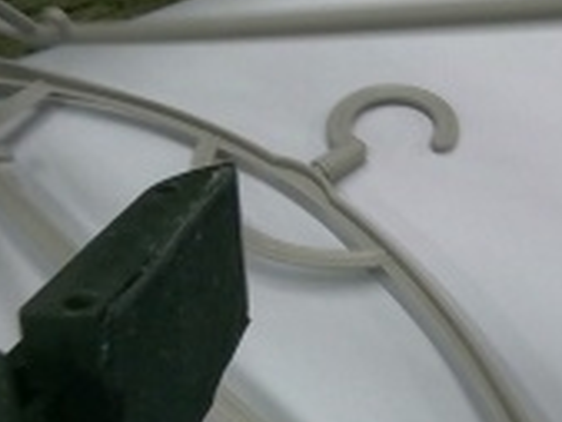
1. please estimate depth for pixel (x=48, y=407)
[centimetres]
Roughly 7.5 centimetres.
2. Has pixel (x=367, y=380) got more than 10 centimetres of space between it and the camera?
Yes.
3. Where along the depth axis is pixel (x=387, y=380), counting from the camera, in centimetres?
Roughly 26.1 centimetres.
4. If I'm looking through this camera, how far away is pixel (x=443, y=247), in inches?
Roughly 11.7 inches.
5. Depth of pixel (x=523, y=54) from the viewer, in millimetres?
Roughly 380 millimetres.
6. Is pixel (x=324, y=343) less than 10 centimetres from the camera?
No.
